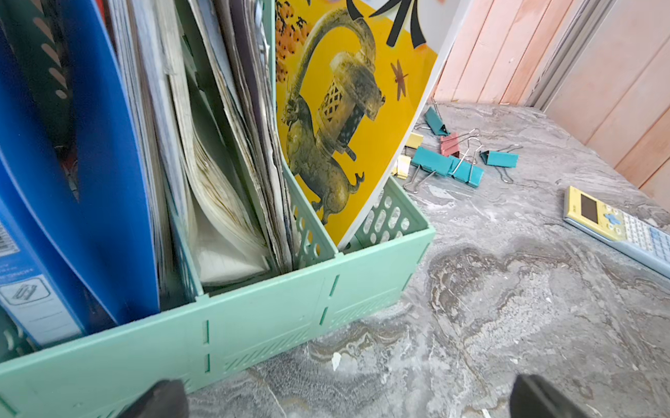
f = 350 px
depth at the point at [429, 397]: 0.255 m
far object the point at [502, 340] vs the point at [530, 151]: The point at [530, 151]
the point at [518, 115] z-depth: 0.661 m
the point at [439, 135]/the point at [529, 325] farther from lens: The point at [439, 135]
